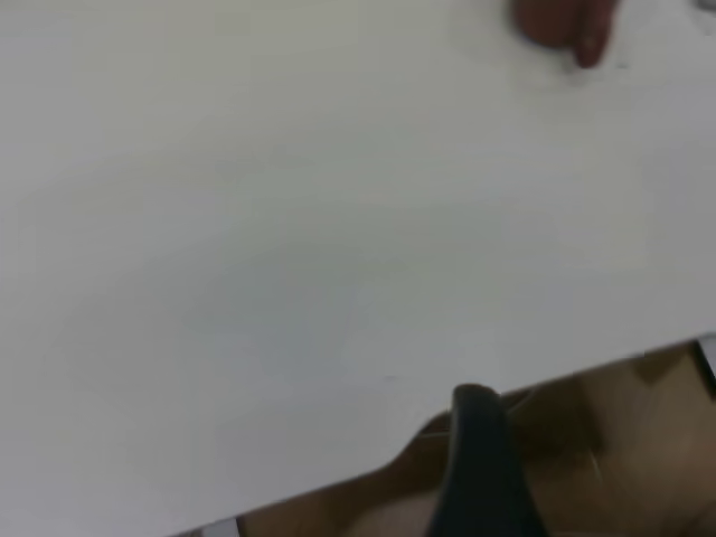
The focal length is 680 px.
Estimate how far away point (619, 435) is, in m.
1.237
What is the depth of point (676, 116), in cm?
54.1
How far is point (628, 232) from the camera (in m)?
0.512
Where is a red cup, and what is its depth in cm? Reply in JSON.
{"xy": [565, 22], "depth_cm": 51.9}
